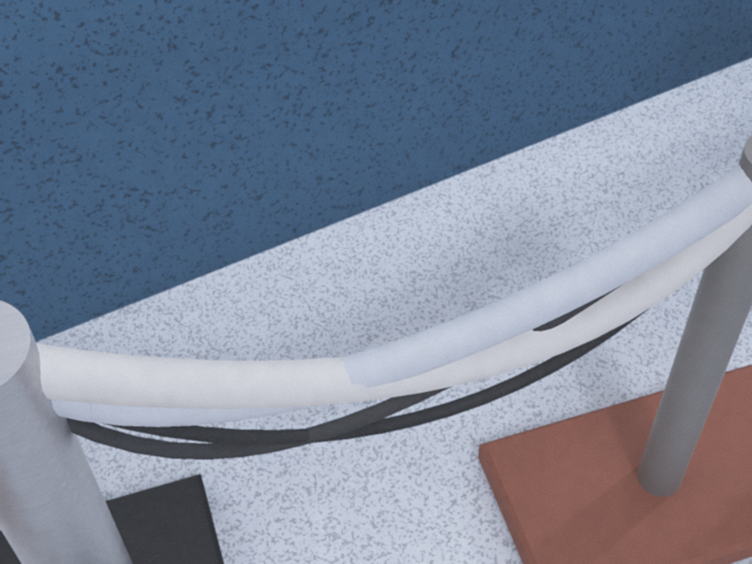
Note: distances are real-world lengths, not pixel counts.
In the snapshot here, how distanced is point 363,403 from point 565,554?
110 millimetres

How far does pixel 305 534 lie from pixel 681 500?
0.148 meters

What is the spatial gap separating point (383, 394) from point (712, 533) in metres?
0.179

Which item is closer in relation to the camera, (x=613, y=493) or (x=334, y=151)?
(x=613, y=493)

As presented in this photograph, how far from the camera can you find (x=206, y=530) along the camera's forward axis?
1.474ft

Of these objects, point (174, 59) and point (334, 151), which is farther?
point (334, 151)

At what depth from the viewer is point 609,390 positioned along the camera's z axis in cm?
50.2

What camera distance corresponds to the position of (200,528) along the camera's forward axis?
450mm

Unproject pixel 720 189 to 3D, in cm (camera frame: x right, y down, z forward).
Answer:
(9.4, -2.5, 32.0)

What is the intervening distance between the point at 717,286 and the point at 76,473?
194 mm

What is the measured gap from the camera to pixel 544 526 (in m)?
0.448

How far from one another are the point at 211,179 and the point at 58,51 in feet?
0.494

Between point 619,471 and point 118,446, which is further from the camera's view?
point 619,471

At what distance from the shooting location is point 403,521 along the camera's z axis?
46.7cm

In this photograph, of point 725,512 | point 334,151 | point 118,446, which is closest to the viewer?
point 118,446

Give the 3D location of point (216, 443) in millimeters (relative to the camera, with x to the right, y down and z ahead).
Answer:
(-47, 47, 342)

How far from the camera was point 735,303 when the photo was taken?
0.355 metres

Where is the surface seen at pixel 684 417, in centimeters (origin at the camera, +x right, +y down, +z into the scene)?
(10.8, 4.8, 40.9)

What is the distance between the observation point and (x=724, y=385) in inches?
19.10

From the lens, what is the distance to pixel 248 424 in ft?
1.625

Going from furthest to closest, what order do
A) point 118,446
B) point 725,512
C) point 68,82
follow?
point 68,82 > point 725,512 > point 118,446

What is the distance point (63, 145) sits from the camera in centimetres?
66.4

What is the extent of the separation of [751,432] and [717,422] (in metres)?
0.014
